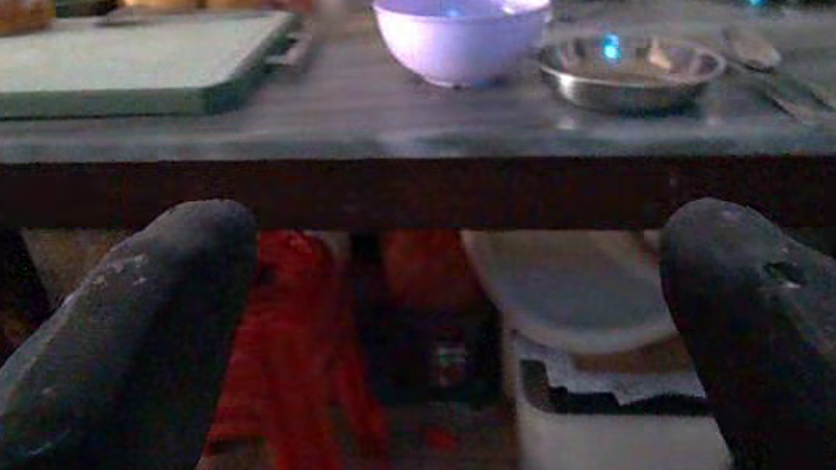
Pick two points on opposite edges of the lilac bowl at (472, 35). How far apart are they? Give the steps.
True size ≈ 12.2 cm
Edge pixels: (381, 35), (544, 35)
Size in pixels = 544 - 381 = 163 px
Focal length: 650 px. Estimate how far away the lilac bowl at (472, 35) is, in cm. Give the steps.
Depth = focal length × true size / size in pixels = 650 × 12.2 / 163 = 48.7 cm
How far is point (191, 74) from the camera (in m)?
0.492
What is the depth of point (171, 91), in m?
0.462
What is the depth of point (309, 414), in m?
0.681
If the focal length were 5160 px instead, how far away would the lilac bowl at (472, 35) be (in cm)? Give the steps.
Depth = focal length × true size / size in pixels = 5160 × 12.2 / 163 = 386.2 cm
